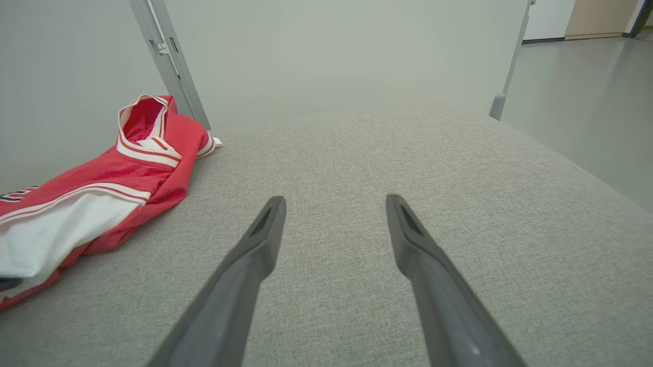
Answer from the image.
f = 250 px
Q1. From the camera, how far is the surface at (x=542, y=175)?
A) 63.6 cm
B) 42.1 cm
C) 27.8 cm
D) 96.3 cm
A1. C

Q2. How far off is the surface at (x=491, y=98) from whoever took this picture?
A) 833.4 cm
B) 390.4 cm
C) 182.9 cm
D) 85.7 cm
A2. D

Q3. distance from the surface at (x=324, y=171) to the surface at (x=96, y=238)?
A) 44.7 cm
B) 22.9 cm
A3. B

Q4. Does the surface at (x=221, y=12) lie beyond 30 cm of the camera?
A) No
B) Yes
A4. B

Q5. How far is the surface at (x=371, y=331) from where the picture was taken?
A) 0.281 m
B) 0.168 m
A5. B

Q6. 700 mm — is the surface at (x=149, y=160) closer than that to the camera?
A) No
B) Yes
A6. B

